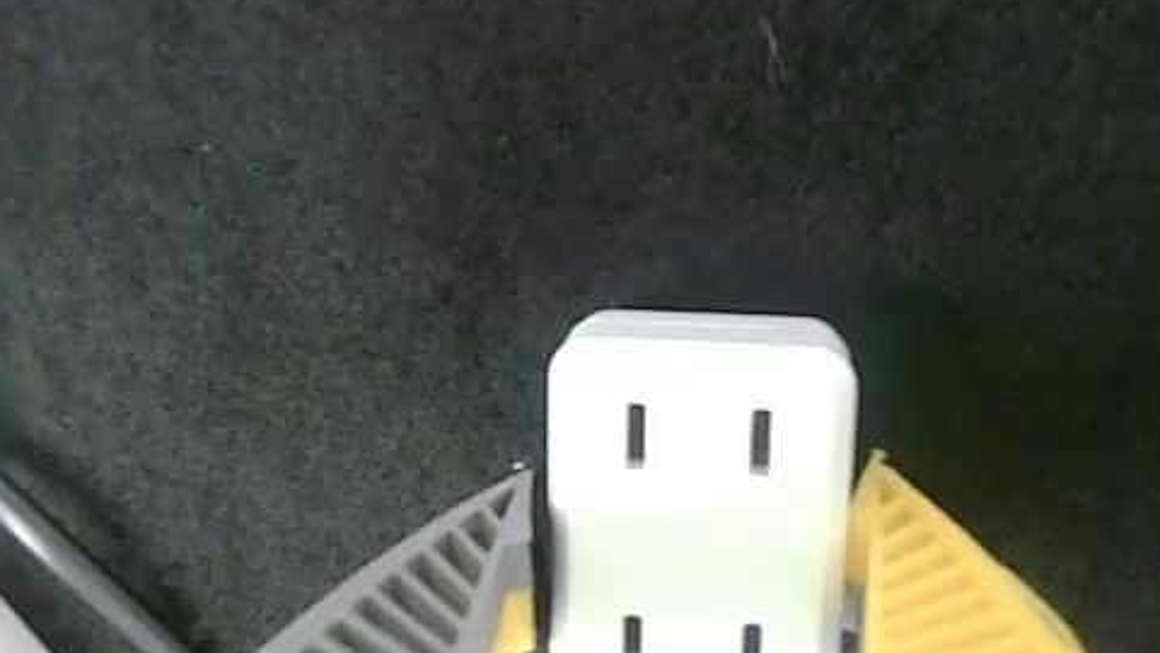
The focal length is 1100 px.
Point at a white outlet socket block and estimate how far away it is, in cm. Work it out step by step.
Pixel: (699, 426)
Edges: (554, 573), (842, 573)
Size in pixels = 842 - 554 = 288 px
Real size: about 2.9 cm
Depth = focal length * real size / size in pixels = 1100 * 2.9 / 288 = 11.1 cm
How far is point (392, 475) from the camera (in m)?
0.140
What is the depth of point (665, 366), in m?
0.109
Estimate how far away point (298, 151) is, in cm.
13.6
